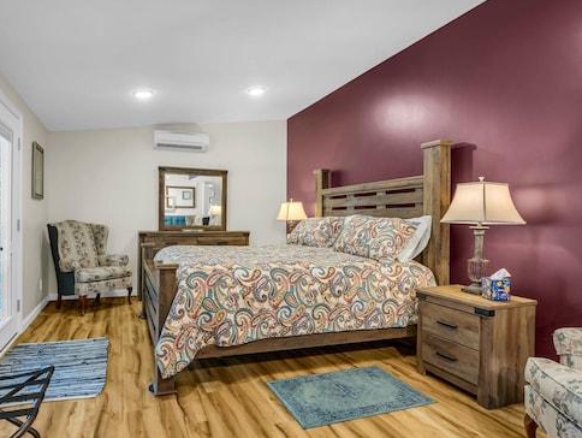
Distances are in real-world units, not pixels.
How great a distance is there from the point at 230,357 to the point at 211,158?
3.30 m

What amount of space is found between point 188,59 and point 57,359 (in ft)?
8.53

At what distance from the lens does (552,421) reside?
1.52 metres

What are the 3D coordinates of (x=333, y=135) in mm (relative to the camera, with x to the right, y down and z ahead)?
(504, -1007, 4735)

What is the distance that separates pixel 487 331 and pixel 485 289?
0.92ft

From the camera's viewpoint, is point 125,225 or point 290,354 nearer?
point 290,354

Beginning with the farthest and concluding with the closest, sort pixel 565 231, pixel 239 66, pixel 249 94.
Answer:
pixel 249 94 > pixel 239 66 > pixel 565 231

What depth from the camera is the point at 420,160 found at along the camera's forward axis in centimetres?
350

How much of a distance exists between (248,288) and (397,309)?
1148 mm

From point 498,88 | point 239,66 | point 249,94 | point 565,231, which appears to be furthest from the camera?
point 249,94

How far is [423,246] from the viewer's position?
10.2 feet

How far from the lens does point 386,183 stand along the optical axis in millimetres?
3660

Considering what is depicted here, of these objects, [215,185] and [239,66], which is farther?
[215,185]

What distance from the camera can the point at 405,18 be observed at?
3.04 m

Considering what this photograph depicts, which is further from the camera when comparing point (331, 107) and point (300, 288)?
point (331, 107)

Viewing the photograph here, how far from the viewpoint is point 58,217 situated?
480cm

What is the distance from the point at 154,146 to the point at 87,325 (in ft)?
8.37

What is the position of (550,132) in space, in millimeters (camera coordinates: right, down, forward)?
(1583, -526, 2494)

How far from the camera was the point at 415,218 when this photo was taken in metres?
3.28

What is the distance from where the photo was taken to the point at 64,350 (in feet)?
9.77

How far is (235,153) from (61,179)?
234cm

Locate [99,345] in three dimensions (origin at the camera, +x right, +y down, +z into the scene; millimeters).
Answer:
(-1608, 1062, 3113)

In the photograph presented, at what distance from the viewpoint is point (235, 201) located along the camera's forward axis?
18.7ft
